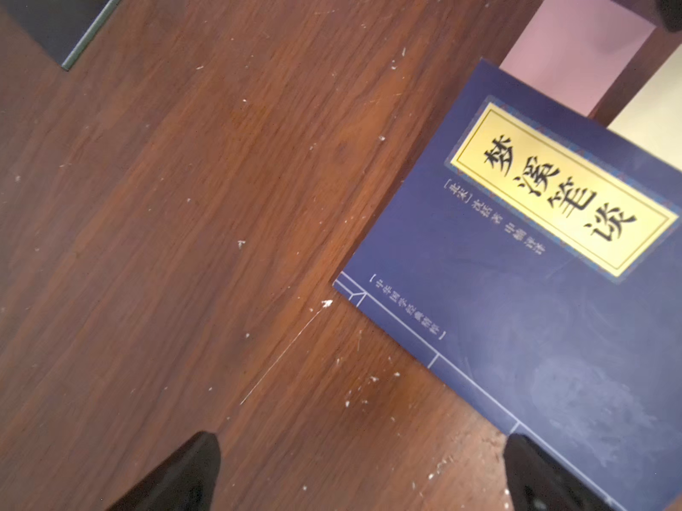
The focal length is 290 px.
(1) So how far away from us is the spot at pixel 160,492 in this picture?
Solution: About 6.8 centimetres from the camera.
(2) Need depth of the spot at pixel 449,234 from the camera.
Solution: The camera is 15.3 centimetres from the spot at pixel 449,234.
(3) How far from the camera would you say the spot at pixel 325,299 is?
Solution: Maybe 17.0 centimetres.
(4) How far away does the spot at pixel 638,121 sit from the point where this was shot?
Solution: Close to 14.2 centimetres.
